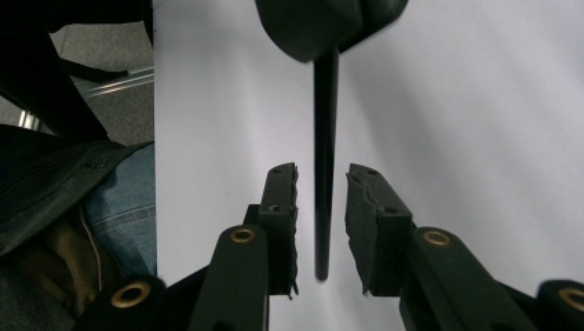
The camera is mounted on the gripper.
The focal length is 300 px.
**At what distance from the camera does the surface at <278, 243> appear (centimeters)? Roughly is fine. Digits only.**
8

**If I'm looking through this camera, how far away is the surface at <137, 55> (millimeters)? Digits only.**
1167

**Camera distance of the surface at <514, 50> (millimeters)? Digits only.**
201

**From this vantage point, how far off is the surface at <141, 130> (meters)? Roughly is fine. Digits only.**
1.01

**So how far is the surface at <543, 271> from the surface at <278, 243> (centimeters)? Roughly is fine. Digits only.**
14

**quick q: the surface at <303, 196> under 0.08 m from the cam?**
no

